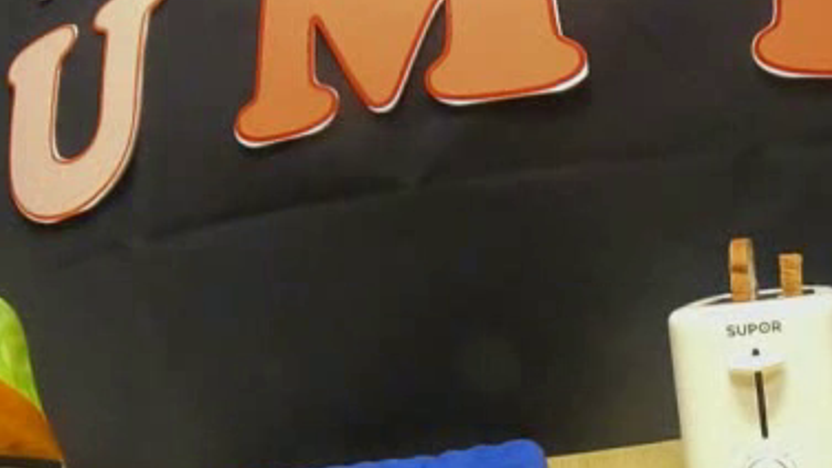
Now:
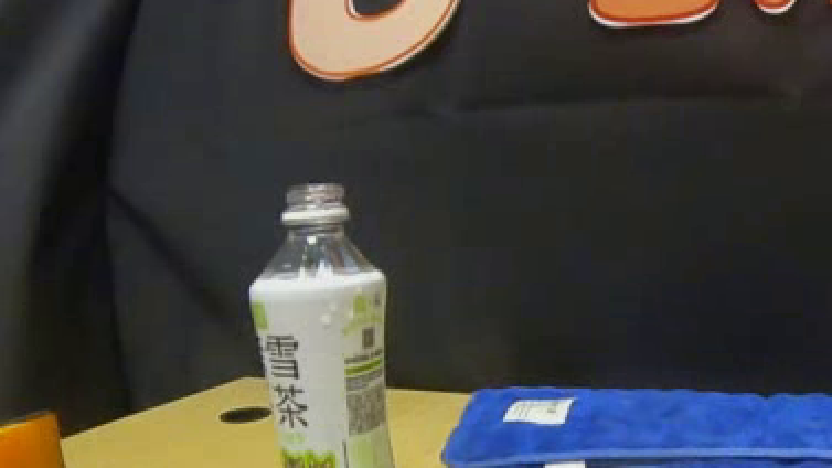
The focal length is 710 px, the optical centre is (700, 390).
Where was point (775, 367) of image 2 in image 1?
[438, 427]
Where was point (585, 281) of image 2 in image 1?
[266, 377]
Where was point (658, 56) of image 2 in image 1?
[297, 166]
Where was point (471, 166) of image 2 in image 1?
[160, 289]
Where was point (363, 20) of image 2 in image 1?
[65, 163]
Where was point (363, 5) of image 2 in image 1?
[64, 148]
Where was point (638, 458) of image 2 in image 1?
out of view
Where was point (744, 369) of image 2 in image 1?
[413, 433]
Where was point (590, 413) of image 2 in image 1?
out of view
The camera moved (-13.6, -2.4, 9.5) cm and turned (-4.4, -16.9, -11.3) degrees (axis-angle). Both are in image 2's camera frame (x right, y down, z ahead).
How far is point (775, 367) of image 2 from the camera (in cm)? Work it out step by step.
Same point in image 1: (438, 427)
Lens distortion: too large to triangulate
Estimated depth ≈ 72.7 cm
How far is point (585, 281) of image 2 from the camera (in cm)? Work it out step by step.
Same point in image 1: (266, 377)
Lens distortion: too large to triangulate
Estimated depth ≈ 72.7 cm
